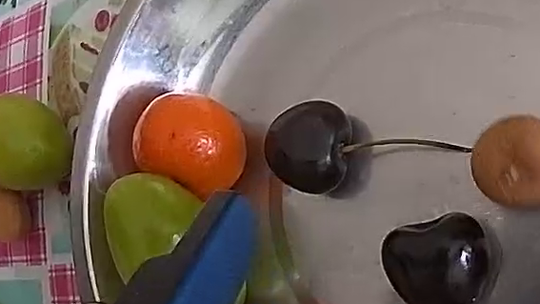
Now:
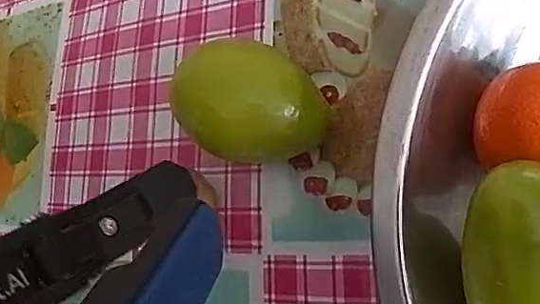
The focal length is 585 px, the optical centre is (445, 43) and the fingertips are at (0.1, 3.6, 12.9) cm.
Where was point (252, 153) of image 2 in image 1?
[26, 184]
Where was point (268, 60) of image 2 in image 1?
[27, 109]
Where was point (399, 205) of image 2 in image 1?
[85, 219]
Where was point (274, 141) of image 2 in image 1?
[31, 173]
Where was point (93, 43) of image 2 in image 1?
out of view
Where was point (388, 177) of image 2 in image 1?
[78, 195]
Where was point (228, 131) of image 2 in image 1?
out of view
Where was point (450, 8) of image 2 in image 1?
[117, 57]
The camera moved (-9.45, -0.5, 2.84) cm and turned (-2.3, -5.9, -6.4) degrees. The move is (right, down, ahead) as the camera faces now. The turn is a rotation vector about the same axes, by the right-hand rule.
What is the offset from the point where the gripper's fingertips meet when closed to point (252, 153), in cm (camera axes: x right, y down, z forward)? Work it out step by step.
Same point in image 1: (26, 184)
Lens distortion: too large to triangulate
Depth by eye ≈ 17.4 cm
Right of the camera ≈ -6.0 cm
Down from the camera ≈ 3.4 cm
Offset = (right, down, depth) - fingertips = (-6.0, 3.4, 17.4) - (0.1, 3.6, 12.9) = (-6.1, -0.2, 4.5) cm
Would the fingertips close on that exact spot? no
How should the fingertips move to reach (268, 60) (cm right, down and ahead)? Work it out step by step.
Same point in image 1: (27, 109)
Lens distortion: too large to triangulate
Depth by eye ≈ 17.8 cm
Right of the camera ≈ -5.6 cm
Down from the camera ≈ 0.5 cm
Offset = (right, down, depth) - fingertips = (-5.6, 0.5, 17.8) - (0.1, 3.6, 12.9) = (-5.7, -3.1, 4.9) cm
Would the fingertips close on that exact spot? no
